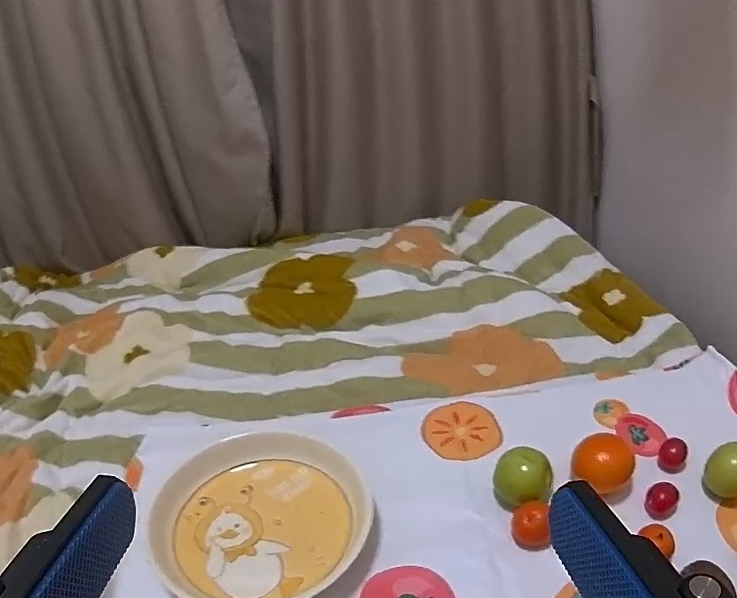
Looking at this photo, would you say pixel [410, 107] is nearer to the camera than the cream duck-printed plate located at [261, 531]?
no
distance from camera to pixel [338, 572]? (in feet)
1.0 feet.
Estimate depth: pixel [170, 81]. (in feet)
Estimated at 3.8 feet.
Pixel [621, 150] or pixel [480, 313]: which one is nearer the camera?
That's pixel [480, 313].
Need depth of pixel [51, 149] from the camera. (in feet)
Close to 4.1 feet.
Say the depth of pixel [599, 127]. (in feet)
Estimated at 4.5 feet.
What's the 3D distance pixel [480, 313] to the cream duck-printed plate located at [261, 531]? (in feet)
Roughly 2.3 feet.
